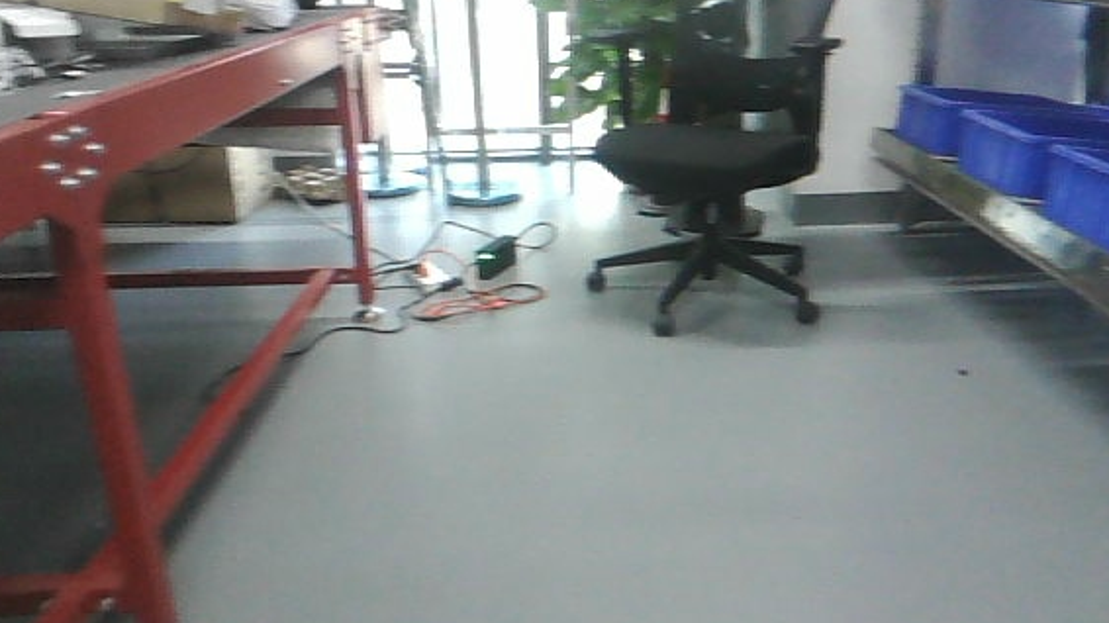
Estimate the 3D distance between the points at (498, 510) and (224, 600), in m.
0.507
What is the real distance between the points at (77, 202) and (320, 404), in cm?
130.4
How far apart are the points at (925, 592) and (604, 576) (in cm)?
51.6
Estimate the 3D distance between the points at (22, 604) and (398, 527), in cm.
59.3
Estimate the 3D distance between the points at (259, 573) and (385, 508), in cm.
24.8
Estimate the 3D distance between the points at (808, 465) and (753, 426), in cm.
18.2
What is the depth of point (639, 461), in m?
1.968
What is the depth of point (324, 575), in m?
1.621
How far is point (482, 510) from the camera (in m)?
1.837
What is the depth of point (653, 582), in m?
1.581
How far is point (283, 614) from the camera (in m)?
1.525
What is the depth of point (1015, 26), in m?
3.082
